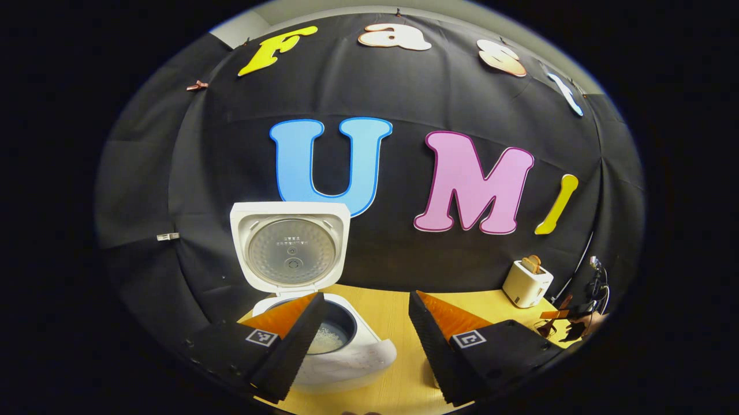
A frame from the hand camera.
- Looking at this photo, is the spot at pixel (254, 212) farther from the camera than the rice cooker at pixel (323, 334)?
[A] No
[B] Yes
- A
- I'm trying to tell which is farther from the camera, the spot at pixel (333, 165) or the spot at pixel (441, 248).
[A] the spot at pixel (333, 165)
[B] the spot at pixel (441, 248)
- B
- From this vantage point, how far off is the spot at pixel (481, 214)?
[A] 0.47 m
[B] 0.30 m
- A
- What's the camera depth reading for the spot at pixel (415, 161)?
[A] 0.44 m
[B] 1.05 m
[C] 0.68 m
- A
